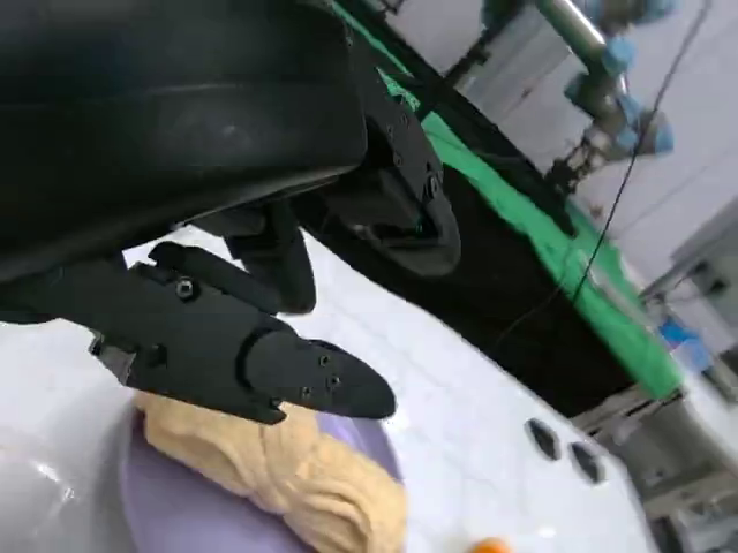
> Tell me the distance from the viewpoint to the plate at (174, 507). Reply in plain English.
Relative to the camera, the plate at (174, 507) sits at a depth of 242 mm.
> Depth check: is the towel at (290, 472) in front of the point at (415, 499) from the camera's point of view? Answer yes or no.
yes
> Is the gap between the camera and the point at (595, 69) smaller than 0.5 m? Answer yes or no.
no
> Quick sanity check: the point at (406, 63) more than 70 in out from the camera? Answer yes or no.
no
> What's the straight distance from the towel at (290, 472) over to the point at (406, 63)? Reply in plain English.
The direct distance between the towel at (290, 472) and the point at (406, 63) works out to 1148 mm.
